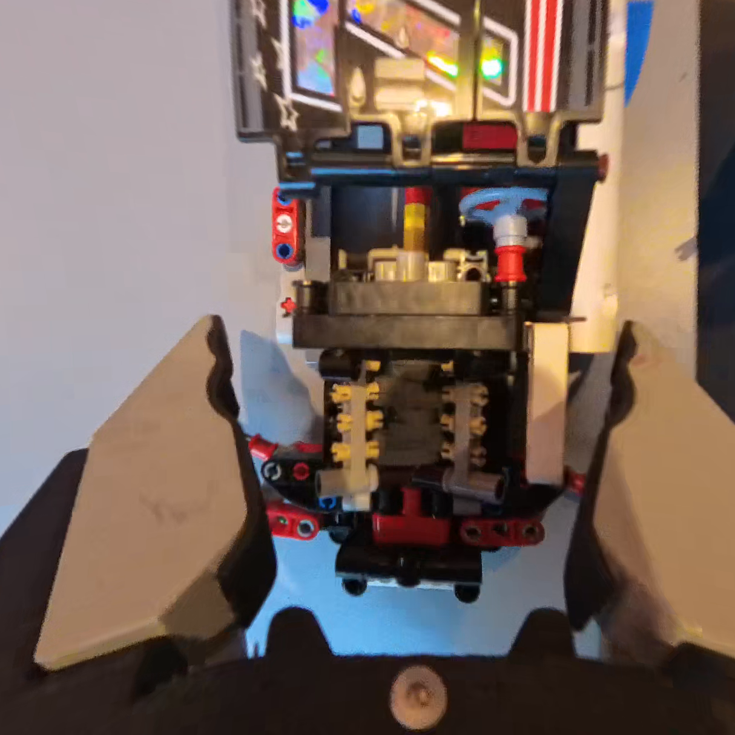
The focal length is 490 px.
depth at point column 113, row 336 ... 182 millimetres.
depth of point column 2, row 500 ... 193 millimetres.
point column 413, row 608 distance from the partly built lego car seen at column 418, row 323 ... 111 millimetres.
straight-line distance point column 394, row 148 to point column 295, row 25 ... 30 millimetres.
point column 2, row 500 to point column 113, row 336 straight line ... 72 millimetres.
the partly built lego car seen at column 418, row 323 distance from viewpoint ... 110 millimetres.
point column 131, row 401 depth ... 102 millimetres.
distance camera to point column 295, row 25 ... 94 millimetres.
